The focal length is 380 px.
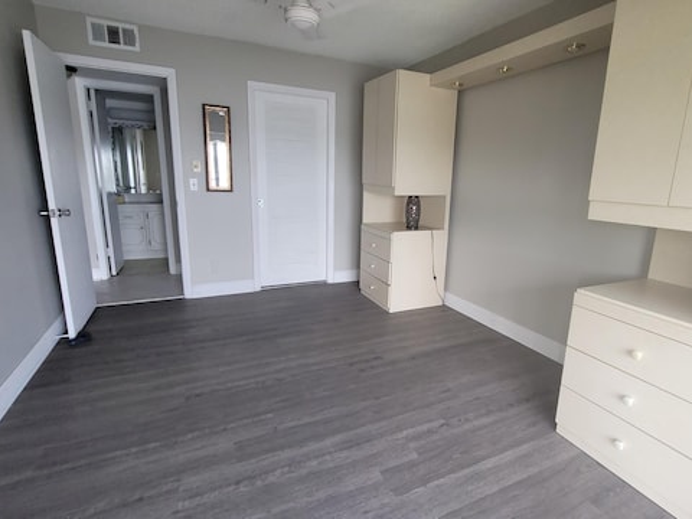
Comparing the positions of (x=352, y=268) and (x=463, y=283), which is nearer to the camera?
(x=463, y=283)

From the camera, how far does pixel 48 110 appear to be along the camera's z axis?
9.51 feet

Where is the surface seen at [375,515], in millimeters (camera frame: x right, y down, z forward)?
(125, 1027, 1530)

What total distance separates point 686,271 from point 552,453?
3.86 feet

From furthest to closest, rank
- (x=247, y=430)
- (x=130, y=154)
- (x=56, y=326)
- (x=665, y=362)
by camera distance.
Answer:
(x=130, y=154) → (x=56, y=326) → (x=247, y=430) → (x=665, y=362)

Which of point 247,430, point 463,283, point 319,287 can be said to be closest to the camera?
point 247,430

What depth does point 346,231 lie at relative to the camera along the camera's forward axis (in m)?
4.71

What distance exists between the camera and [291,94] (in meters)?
4.22

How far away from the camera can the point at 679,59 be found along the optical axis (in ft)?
4.62

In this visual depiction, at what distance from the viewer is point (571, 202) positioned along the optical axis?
256 cm

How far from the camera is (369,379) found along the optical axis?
2.56 m

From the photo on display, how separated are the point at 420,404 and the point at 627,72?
78.8 inches

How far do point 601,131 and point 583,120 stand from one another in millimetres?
848

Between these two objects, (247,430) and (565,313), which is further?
(565,313)

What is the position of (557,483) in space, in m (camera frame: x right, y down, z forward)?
(0.96, 1.02, 1.65)

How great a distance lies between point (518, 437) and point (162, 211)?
232 inches

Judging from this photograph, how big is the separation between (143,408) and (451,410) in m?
1.77

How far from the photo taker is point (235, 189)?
416 centimetres

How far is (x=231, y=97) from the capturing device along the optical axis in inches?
157

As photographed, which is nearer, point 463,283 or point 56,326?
point 56,326

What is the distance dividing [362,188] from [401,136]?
1136 mm

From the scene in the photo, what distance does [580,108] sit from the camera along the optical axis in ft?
7.98

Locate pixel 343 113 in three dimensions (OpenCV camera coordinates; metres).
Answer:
(-0.01, -1.68, 4.42)
